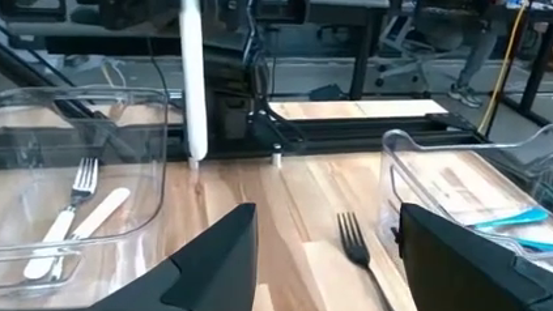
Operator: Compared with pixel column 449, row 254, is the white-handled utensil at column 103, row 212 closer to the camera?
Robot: no
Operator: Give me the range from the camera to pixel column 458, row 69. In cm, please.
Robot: It's roughly 350.5 cm from the lens.
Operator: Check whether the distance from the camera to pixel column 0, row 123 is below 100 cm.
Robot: yes
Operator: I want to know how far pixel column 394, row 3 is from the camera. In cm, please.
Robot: Roughly 219.8 cm.
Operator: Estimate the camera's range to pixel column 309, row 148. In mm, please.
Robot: Roughly 592 mm from the viewpoint.
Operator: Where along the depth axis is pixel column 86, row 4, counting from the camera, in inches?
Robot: Close to 9.6 in.
